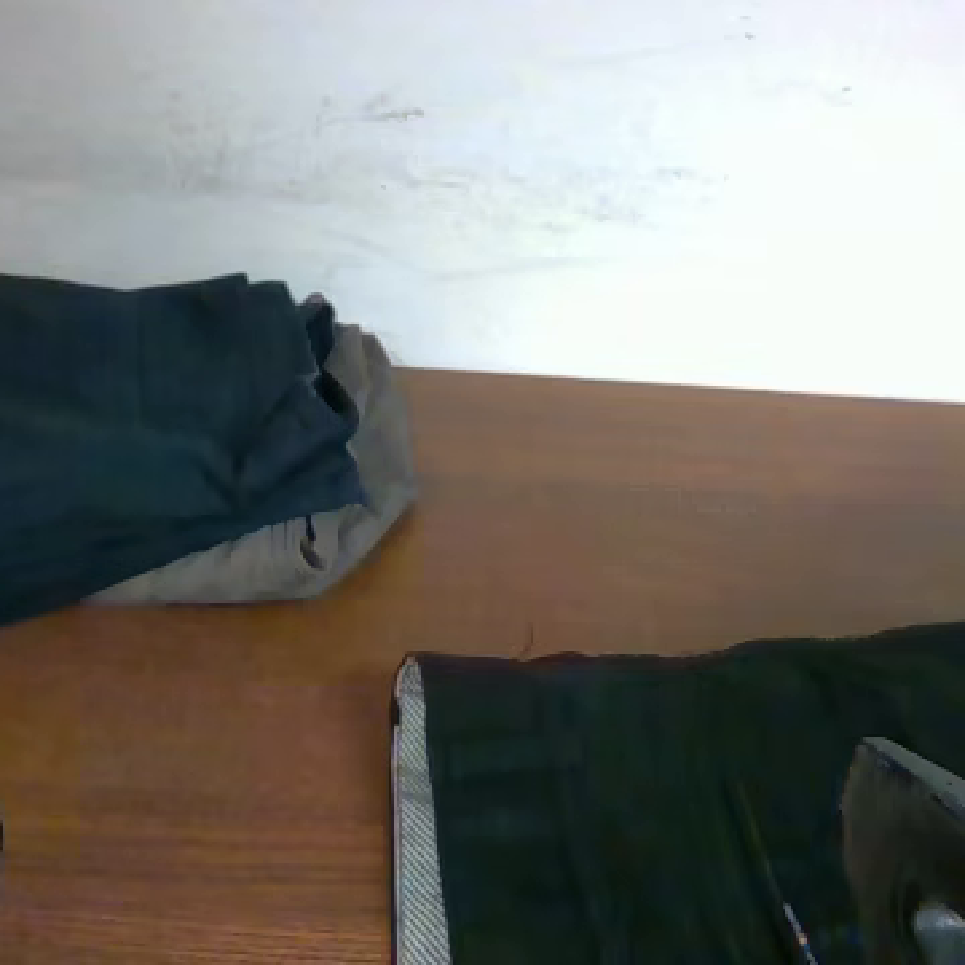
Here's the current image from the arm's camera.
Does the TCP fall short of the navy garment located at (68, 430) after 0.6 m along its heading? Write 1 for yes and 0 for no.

0

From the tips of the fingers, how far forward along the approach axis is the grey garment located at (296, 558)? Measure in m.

0.247 m

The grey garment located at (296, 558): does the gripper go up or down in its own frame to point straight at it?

down

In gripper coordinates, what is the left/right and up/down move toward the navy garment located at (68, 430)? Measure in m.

left: 0.164 m, down: 0.080 m

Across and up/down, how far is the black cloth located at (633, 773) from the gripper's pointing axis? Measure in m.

right: 0.073 m, down: 0.152 m

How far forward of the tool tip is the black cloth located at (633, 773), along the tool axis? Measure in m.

0.158 m

